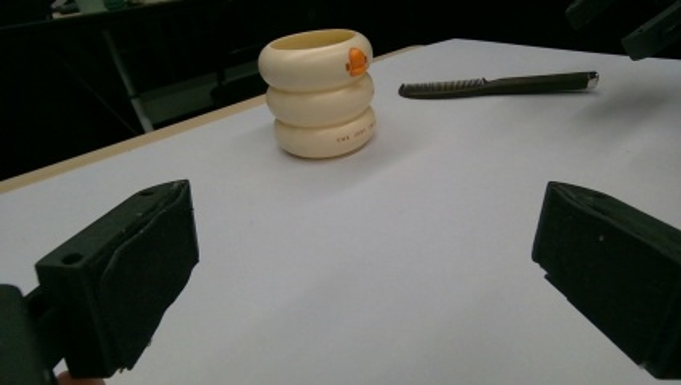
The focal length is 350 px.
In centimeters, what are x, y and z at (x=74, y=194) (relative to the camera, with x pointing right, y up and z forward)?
(-25.3, -0.2, 32.9)

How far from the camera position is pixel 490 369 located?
15.8 cm

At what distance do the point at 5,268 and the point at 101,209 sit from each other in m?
0.074

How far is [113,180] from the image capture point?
0.346 meters

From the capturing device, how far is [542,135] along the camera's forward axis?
0.332 meters

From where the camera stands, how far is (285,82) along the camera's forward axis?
293 mm

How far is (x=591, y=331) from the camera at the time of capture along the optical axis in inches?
6.61

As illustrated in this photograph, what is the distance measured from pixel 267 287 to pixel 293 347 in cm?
4.5

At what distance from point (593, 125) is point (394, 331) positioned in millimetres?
303

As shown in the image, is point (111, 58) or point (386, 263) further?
point (111, 58)

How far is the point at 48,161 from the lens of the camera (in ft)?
4.753

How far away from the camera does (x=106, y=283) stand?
60mm

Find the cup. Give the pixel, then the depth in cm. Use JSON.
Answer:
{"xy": [320, 92], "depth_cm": 29.6}

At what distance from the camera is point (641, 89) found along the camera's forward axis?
399mm

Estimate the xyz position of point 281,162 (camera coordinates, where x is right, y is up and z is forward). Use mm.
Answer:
(-57, 29, 339)

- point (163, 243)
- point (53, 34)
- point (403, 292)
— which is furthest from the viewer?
point (53, 34)

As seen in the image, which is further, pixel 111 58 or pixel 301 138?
pixel 111 58

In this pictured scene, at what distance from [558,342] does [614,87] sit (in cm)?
38.7
